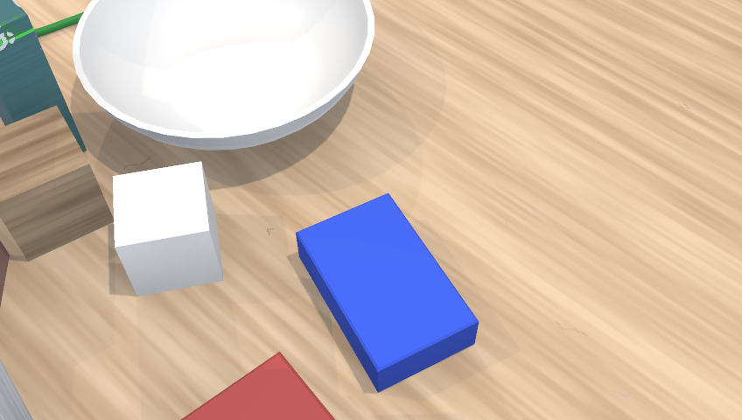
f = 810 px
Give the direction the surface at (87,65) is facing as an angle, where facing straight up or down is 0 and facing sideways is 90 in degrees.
70°
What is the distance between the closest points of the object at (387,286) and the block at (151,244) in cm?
3.1 cm
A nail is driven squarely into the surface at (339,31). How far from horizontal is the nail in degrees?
41°
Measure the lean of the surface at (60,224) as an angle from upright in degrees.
0°
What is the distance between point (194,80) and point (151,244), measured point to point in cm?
12.0 cm
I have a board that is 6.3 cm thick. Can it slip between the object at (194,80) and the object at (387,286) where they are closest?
no
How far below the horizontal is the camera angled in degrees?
53°
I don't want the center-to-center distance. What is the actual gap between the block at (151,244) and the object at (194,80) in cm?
1.1 cm
